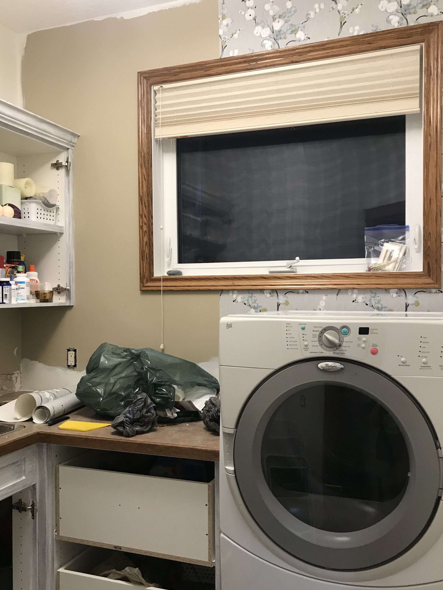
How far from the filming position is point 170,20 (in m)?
2.09

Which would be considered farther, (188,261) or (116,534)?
(188,261)

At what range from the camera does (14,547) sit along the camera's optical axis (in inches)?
64.8

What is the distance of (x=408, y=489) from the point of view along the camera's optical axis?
1133 millimetres

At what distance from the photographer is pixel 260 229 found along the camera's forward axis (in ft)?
6.76

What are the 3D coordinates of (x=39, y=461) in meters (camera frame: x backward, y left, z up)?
(-1.65, 0.64, -0.59)

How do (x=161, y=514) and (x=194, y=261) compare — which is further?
(x=194, y=261)

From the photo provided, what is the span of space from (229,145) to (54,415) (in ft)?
4.45

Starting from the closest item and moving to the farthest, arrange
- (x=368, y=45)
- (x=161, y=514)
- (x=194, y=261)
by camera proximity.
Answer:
(x=161, y=514), (x=368, y=45), (x=194, y=261)

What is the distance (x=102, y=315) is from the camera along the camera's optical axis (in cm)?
220

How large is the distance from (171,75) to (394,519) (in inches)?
75.1

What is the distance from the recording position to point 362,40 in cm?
182

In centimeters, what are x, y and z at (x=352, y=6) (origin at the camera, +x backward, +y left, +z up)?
(-184, -51, 112)

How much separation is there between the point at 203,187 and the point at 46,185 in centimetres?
75

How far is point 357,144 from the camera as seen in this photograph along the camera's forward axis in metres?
1.94

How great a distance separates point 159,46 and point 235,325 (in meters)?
1.49

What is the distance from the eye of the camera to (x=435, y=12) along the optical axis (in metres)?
1.73

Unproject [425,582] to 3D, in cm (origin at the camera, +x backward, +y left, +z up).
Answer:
(-114, -51, -72)

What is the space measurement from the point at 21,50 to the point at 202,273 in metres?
1.45

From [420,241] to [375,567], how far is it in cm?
119

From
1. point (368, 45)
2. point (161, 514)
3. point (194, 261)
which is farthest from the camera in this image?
point (194, 261)

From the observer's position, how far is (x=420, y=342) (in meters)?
1.13

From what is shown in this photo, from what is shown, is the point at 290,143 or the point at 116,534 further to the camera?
the point at 290,143
